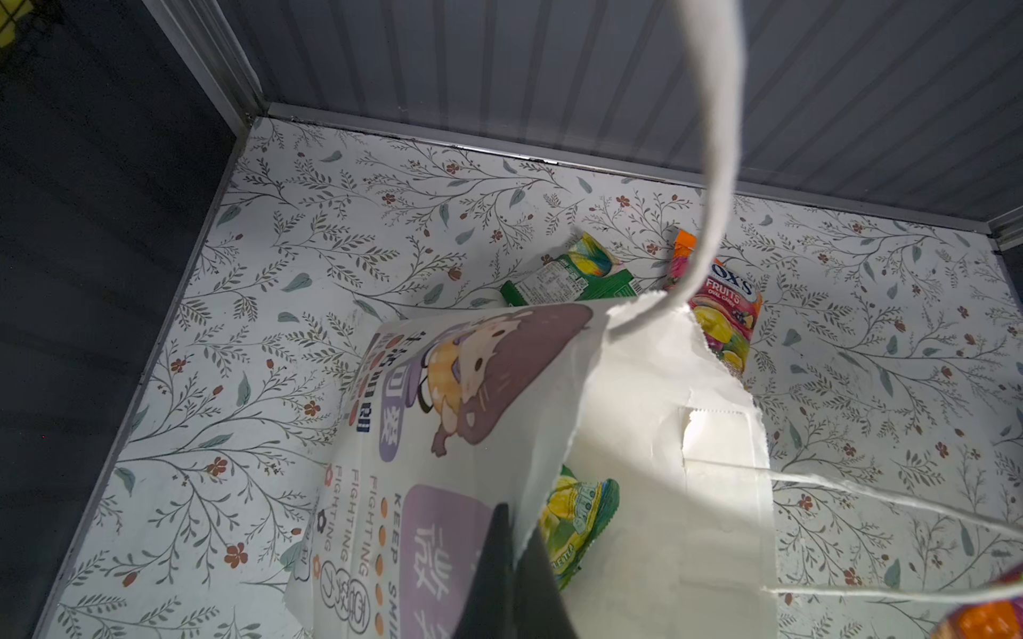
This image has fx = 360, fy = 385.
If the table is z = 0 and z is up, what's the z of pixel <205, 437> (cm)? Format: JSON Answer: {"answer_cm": 0.0}
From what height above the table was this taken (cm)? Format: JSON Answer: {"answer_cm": 39.2}
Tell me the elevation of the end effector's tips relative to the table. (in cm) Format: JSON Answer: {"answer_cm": 28.7}
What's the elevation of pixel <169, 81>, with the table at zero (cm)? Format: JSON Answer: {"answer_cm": 6.7}
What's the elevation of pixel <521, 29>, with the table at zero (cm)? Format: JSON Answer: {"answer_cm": 12.6}
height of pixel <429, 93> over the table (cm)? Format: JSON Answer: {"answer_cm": 3.0}
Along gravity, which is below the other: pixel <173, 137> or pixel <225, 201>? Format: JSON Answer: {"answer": "pixel <225, 201>"}
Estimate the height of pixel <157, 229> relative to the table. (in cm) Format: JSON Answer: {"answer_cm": 1.5}
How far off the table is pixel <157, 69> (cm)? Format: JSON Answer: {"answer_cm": 8.2}
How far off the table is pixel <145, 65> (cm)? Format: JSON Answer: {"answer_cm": 9.3}
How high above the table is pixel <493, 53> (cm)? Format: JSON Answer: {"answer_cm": 9.6}
